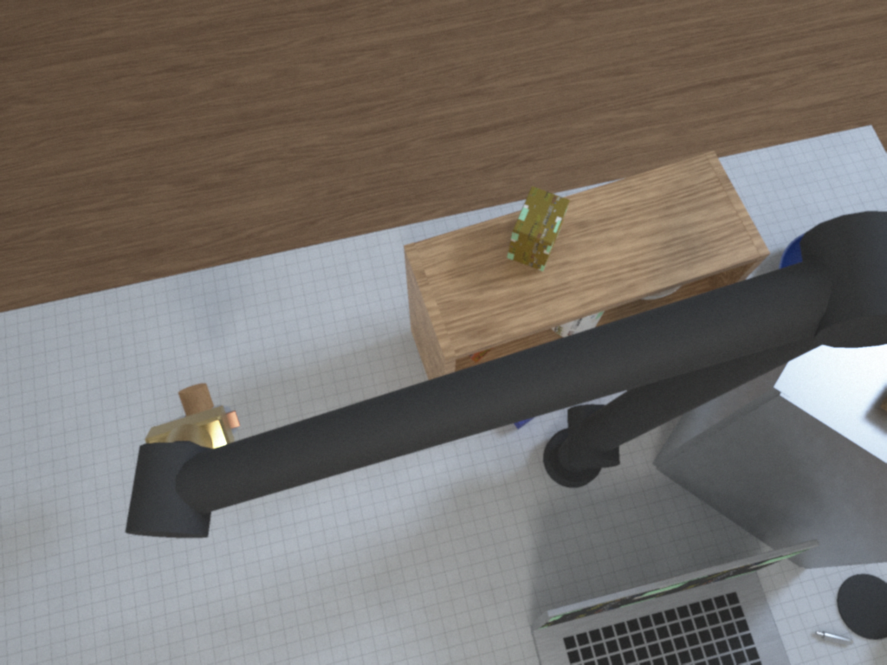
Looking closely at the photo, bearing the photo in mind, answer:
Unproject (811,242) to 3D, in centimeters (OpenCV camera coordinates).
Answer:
(25.3, -6.2, 50.7)

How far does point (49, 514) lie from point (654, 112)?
2138 mm

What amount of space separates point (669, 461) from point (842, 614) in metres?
0.332

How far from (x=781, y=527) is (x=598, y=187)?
0.531 m

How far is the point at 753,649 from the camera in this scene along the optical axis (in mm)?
1045

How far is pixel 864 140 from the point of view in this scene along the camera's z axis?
1355mm

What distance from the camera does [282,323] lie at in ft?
3.999

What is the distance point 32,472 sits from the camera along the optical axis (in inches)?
44.51

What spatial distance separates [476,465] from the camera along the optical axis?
1.142 metres

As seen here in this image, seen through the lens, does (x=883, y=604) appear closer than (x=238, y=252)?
Yes

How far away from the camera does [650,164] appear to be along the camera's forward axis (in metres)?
2.403

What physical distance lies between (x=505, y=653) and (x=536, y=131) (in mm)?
1802

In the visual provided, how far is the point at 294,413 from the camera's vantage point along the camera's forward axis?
1167 millimetres

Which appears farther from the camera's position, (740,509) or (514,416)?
(740,509)

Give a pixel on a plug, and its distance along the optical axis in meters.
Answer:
(834, 637), 1.053 meters

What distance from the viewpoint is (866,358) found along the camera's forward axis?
0.747 metres

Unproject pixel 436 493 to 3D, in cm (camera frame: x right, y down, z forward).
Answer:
(-1.1, 24.7, 112.7)

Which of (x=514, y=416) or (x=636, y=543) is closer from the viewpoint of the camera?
(x=514, y=416)
